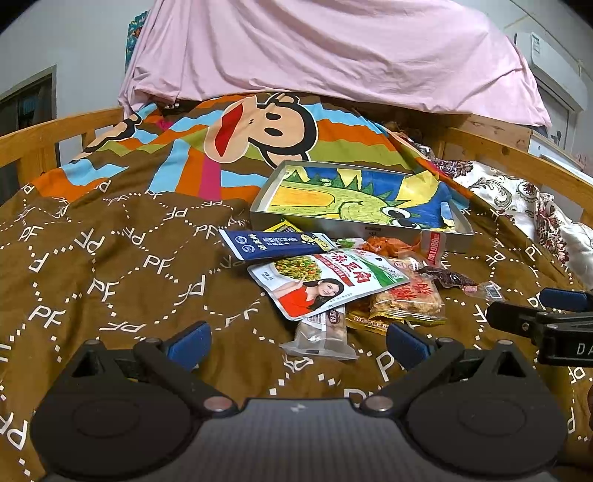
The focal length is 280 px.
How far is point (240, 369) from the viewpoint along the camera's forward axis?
16.8 centimetres

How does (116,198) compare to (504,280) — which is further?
(116,198)

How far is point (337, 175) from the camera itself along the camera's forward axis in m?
0.582

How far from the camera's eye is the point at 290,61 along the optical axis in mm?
727

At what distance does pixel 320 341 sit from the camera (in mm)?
196

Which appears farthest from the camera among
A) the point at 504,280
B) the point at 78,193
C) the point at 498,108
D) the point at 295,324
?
the point at 498,108

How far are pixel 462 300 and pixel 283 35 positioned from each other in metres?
0.937

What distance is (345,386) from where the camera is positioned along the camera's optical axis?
17.8 centimetres

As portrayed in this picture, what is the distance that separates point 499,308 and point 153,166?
20.09 inches

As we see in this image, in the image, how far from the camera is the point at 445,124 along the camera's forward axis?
781 millimetres

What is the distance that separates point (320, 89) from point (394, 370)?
2.673 ft

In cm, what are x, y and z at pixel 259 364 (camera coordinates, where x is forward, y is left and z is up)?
(17.4, 2.7, -7.2)

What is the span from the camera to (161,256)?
0.278m

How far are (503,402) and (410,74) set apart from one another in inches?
35.89

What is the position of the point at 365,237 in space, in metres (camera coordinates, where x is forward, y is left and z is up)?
(0.387, -0.094, 0.028)

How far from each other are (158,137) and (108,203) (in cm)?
34.1

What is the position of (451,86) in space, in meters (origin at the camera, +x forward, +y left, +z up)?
(0.658, -0.488, 0.548)

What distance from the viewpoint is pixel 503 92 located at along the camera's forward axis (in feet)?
1.975

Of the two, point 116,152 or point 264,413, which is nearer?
point 264,413

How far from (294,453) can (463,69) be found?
40.30 inches

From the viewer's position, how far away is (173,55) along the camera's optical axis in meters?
0.695

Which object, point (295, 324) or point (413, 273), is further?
point (413, 273)

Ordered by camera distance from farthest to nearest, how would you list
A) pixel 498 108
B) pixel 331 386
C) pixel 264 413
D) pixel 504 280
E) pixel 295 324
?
pixel 498 108 > pixel 504 280 > pixel 295 324 > pixel 331 386 > pixel 264 413
